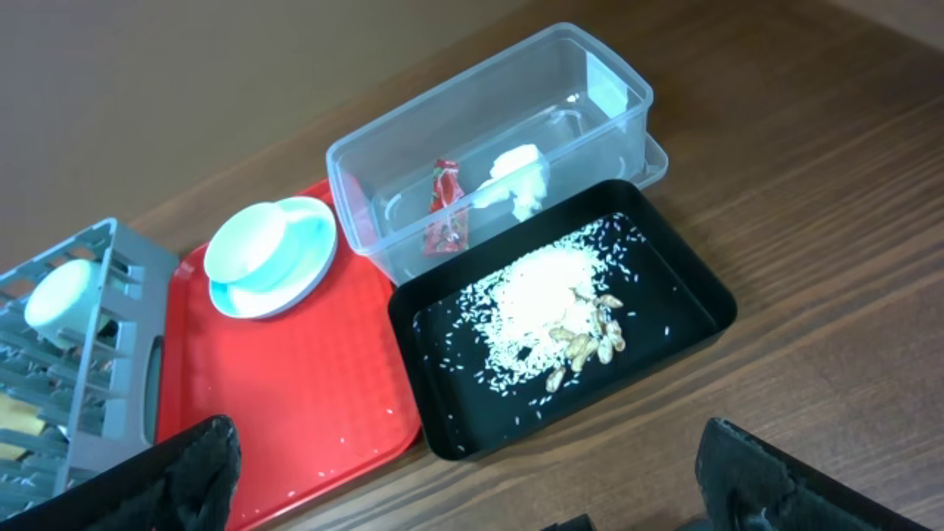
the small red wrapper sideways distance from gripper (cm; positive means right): -2.2
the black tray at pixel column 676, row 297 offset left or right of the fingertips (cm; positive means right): 18.2
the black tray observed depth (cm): 42.0
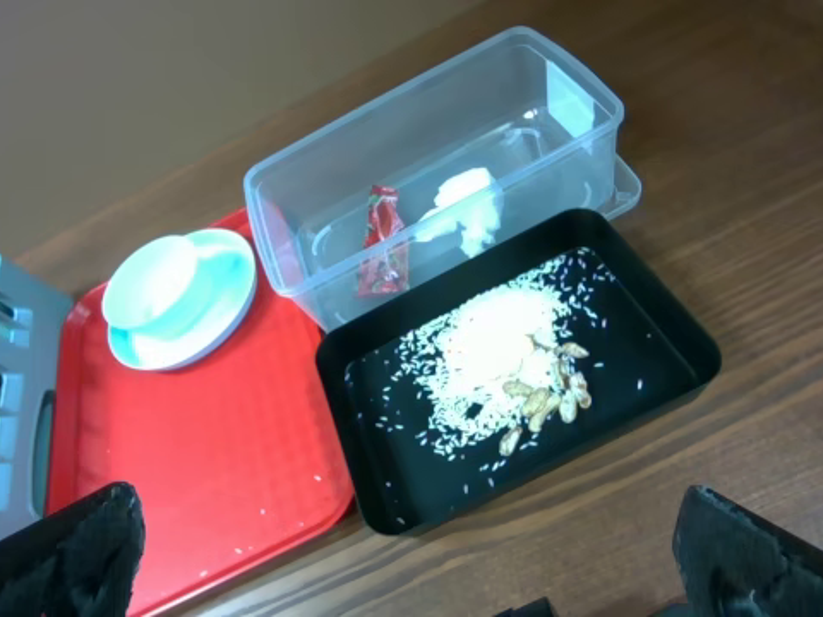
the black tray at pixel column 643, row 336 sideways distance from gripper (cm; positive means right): 17.9
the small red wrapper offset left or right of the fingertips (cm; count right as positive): -2.2
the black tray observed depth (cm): 42.6
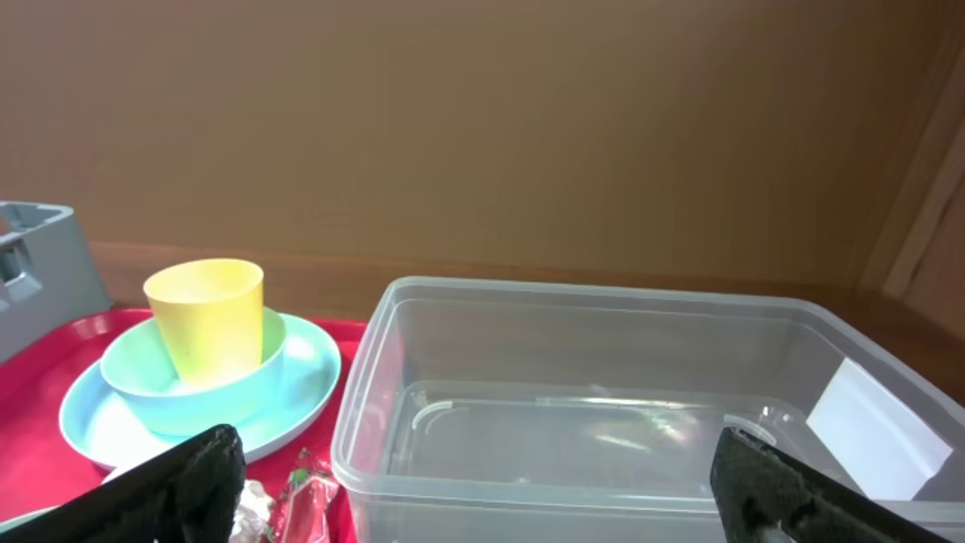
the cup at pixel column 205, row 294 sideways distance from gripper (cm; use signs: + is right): -19.3
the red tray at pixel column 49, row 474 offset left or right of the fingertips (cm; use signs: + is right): -26.4
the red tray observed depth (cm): 29.8
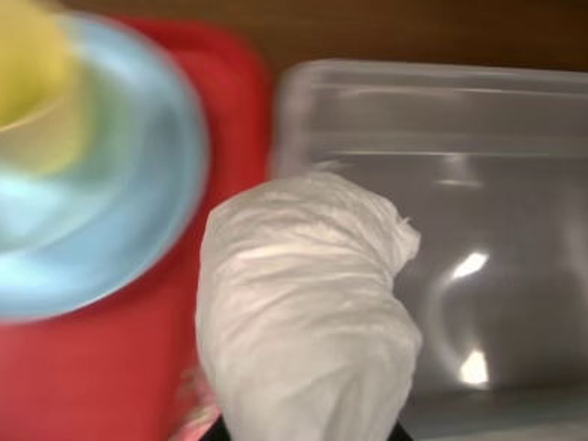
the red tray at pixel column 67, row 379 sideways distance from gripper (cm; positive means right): -13.0
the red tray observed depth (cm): 25.9
